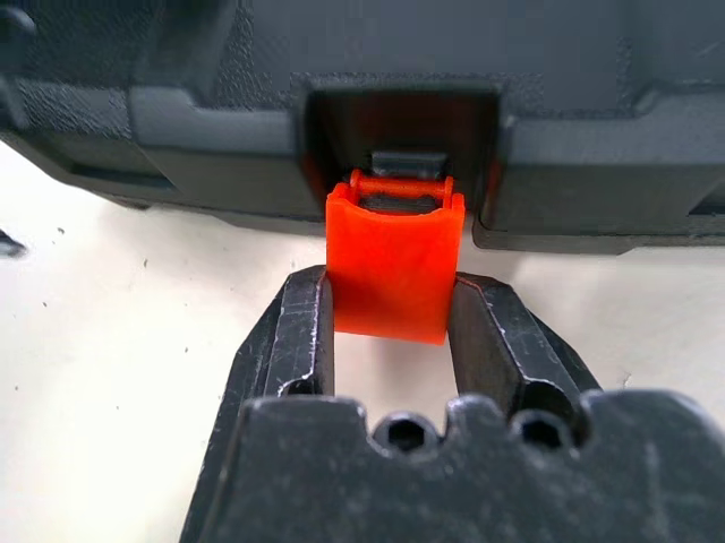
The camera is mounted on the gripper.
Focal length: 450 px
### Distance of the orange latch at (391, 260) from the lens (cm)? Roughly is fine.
9

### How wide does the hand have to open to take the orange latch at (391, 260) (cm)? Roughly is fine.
3

